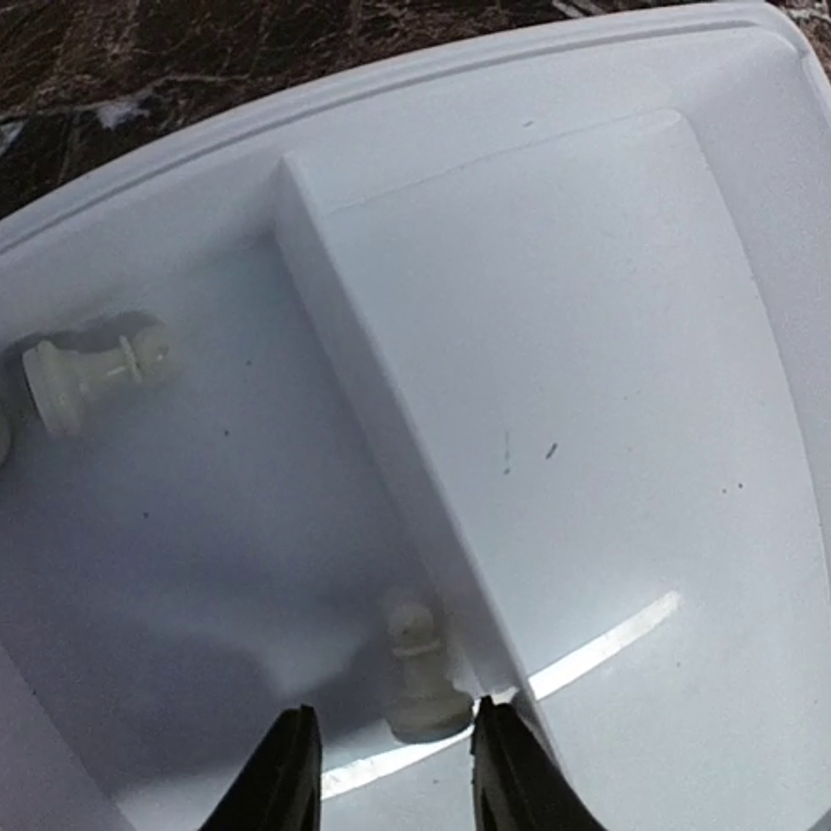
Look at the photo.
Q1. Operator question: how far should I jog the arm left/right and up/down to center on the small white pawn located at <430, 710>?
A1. 0.2 inches right and 0.1 inches up.

